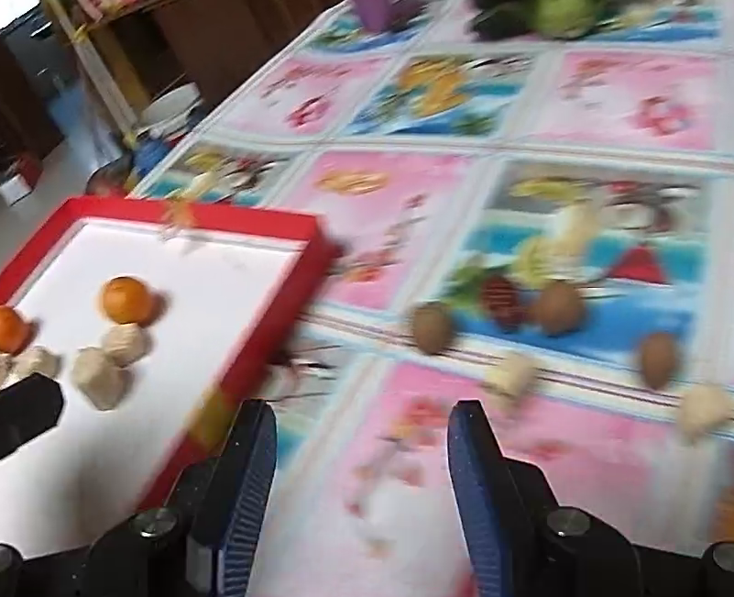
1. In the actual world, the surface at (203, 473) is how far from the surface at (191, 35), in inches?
69.1 inches.
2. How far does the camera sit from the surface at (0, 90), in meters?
2.853 meters.
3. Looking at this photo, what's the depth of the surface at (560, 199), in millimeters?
281 millimeters.
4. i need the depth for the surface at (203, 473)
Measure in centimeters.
9.3 centimeters.
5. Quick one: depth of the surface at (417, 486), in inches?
8.1 inches.
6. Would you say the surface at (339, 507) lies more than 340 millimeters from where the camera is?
No.
